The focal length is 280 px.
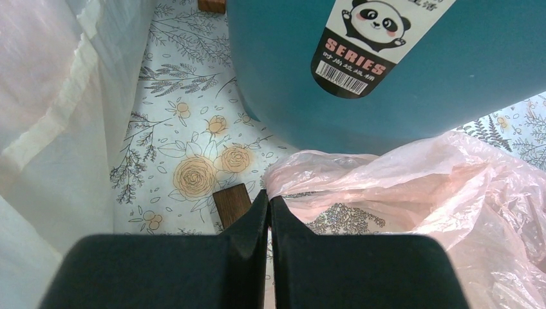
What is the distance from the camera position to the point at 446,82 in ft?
0.342

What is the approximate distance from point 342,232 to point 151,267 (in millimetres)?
250

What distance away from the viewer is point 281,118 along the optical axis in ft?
0.660

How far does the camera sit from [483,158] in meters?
0.218

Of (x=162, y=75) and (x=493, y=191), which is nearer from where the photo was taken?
(x=493, y=191)

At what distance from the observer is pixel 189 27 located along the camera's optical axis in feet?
0.984

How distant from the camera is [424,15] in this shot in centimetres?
8.0

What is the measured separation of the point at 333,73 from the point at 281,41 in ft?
0.093

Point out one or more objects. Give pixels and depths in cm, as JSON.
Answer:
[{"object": "brown wooden block", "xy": [232, 203], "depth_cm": 24.1}]

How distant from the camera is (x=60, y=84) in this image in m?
0.109

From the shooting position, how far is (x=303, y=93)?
0.152 meters

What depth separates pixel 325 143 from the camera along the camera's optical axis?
20.4 cm

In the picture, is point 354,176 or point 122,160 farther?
point 122,160

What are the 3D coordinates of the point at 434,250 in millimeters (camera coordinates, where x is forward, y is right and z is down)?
(34, 20, 12)

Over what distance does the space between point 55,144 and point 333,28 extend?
0.388ft

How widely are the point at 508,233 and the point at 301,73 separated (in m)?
0.221

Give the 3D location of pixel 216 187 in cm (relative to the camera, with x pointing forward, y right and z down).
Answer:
(25.7, -5.4, 2.7)

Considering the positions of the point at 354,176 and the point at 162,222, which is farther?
the point at 162,222
